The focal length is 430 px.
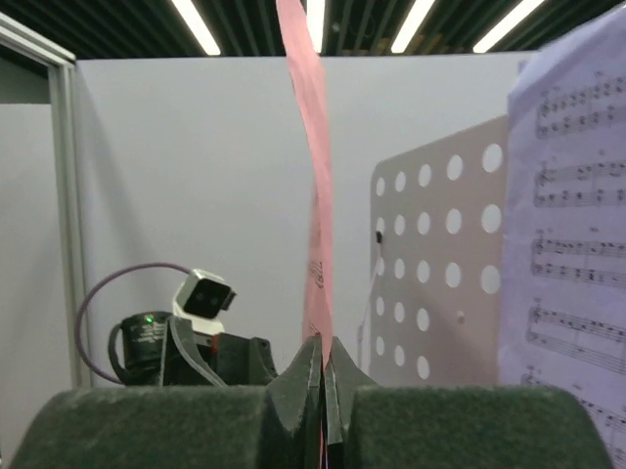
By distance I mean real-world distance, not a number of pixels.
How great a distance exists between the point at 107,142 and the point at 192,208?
0.188m

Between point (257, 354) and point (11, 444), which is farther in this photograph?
point (11, 444)

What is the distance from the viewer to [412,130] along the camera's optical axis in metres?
0.759

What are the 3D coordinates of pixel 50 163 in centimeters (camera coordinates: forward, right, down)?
(93.2, -56.6, -15.3)

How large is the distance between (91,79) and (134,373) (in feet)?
1.804

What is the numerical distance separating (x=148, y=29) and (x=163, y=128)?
105.61 inches

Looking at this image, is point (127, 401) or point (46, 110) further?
point (46, 110)

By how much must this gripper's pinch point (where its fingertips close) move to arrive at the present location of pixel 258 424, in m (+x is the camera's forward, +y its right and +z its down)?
(-0.114, -0.008, -0.024)

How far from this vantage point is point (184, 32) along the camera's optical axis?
3.061 m

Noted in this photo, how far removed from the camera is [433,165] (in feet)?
1.166

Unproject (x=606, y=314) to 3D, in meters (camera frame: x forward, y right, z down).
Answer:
(0.202, 0.146, 0.039)

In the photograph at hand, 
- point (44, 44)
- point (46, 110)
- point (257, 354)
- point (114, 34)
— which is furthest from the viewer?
point (114, 34)

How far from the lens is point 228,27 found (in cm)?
303.4

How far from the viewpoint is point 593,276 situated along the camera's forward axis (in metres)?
0.210

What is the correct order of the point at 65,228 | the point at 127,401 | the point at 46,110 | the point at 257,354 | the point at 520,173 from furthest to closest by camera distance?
1. the point at 46,110
2. the point at 65,228
3. the point at 257,354
4. the point at 520,173
5. the point at 127,401

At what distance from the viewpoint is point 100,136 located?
30.05 inches

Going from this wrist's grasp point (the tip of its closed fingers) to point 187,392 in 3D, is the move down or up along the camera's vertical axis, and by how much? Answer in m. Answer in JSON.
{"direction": "up", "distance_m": 0.025}

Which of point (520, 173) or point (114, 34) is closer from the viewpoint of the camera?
point (520, 173)

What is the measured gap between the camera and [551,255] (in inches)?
9.27

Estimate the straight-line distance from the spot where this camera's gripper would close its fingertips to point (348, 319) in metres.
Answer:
0.662

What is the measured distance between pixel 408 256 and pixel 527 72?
188 millimetres

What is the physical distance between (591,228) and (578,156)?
0.132ft

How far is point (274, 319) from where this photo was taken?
2.607 feet

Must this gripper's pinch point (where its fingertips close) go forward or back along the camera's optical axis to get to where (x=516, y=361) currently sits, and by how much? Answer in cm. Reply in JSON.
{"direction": "forward", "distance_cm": 10.8}

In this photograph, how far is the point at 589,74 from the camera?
21.8 centimetres

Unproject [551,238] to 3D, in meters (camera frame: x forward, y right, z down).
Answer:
(0.236, 0.136, 0.003)

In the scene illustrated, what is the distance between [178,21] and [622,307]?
10.736 feet
